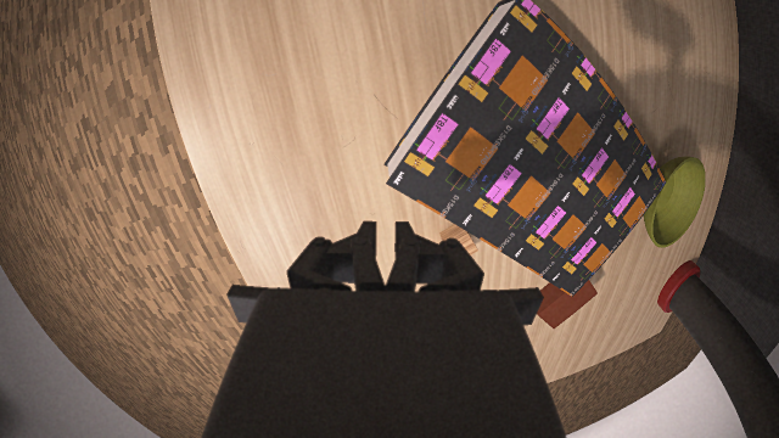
[request] how much left or right till im lined up with the book located at (530, 150)
(in centimetres) A rough figure will do.
[reply] 8cm to the right
[request] Does the cube located at (461, 236) lie closer than 7cm to the tips of the claw? Reply YES or NO.
[reply] NO
[request] what sideways move puts the gripper in line with the block located at (562, 303) (centimetres)? A rough figure will do.
[reply] 17cm to the right
[request] how far forward along the gripper's pointing direction is the book located at (530, 150) relative to the finger tips
(in centimetres) A rough figure will do.
[reply] 5cm
[request] The bowl located at (676, 201) — how far ahead of the fingertips along the approach axis (centimetres)? A rough figure will do.
[reply] 8cm
[request] does the gripper need to shift left to line up with the bowl located at (676, 201)
Reply YES or NO.
[reply] NO
